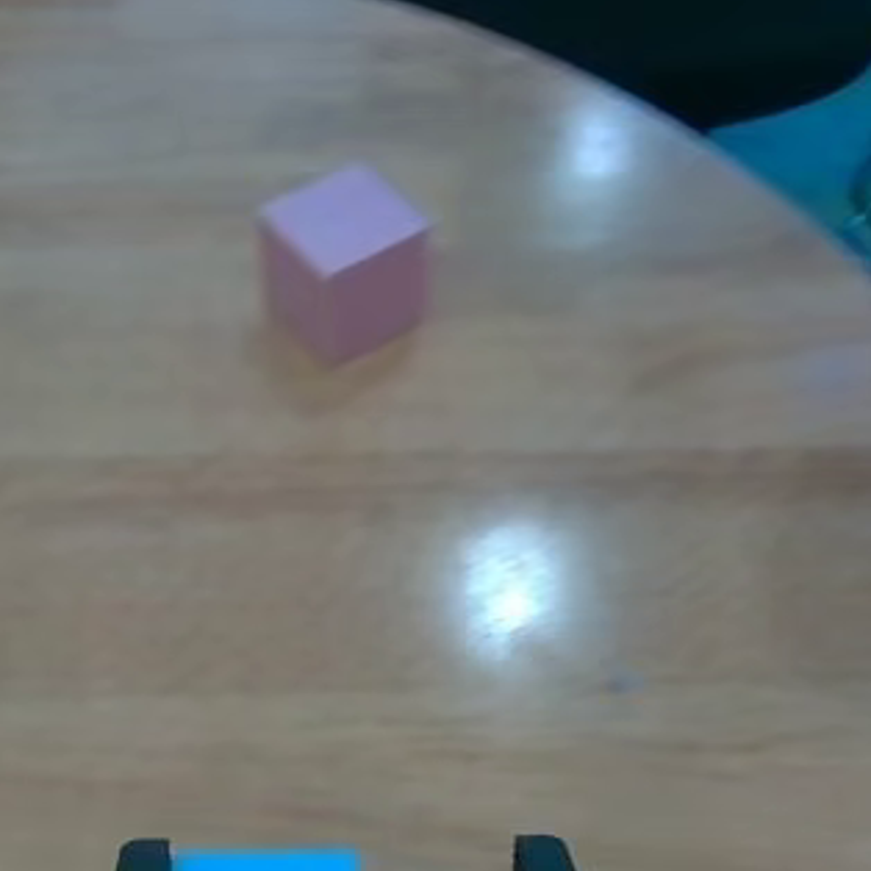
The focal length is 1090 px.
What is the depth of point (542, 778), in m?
0.211
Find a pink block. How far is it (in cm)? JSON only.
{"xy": [348, 245], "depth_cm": 25.2}
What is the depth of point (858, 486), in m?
0.244
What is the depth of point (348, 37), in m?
0.350
